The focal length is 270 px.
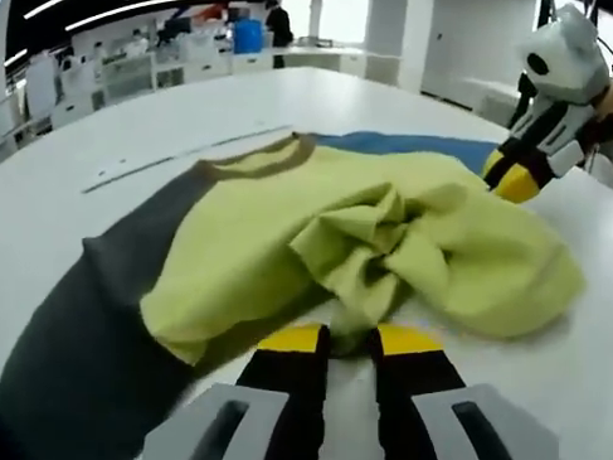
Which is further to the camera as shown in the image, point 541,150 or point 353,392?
point 541,150

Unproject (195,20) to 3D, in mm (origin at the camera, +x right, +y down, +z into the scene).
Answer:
(-2798, -4614, 4340)

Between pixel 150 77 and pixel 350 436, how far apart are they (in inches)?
86.98

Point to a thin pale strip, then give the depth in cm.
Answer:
(175, 156), 28.0 cm

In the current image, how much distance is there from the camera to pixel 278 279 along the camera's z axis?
13.4cm

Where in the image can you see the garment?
(363, 250)

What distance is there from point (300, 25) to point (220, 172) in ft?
21.877

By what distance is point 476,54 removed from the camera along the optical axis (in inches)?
122.35

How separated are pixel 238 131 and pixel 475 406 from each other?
36.4cm

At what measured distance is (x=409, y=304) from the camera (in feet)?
0.448

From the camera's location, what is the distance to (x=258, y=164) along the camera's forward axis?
25.3 cm

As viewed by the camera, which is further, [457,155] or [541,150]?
[457,155]

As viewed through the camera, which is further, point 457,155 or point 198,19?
point 198,19

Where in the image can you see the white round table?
(48, 187)

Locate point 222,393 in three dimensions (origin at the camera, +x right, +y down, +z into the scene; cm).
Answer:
(-2.5, 4.6, 6.2)

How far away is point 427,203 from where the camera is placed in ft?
0.456

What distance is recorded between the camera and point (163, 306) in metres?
0.128

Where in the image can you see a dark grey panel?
[73,344]

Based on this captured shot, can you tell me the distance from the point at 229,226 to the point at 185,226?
1.44 inches

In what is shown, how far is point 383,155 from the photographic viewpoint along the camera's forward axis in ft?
0.911

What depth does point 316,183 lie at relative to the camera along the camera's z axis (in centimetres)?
22.8
